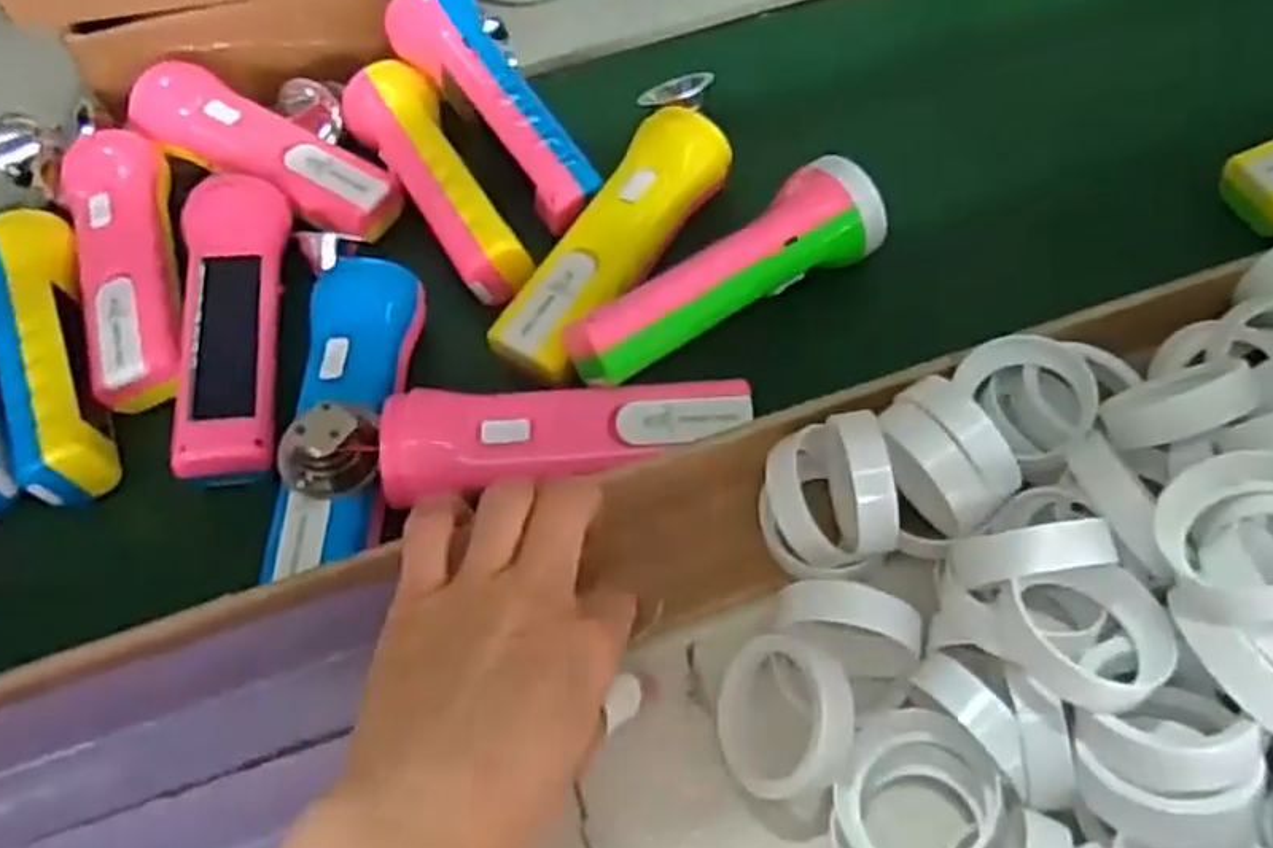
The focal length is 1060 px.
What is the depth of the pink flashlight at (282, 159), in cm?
57.2
